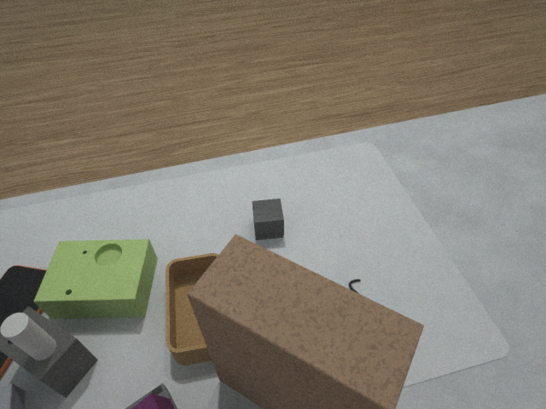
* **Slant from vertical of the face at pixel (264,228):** 0°
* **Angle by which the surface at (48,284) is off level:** 0°
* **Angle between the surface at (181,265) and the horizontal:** 89°
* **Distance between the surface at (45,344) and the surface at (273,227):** 270 millimetres
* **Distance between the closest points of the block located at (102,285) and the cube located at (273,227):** 128 millimetres
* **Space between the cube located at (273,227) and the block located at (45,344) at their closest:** 225 millimetres
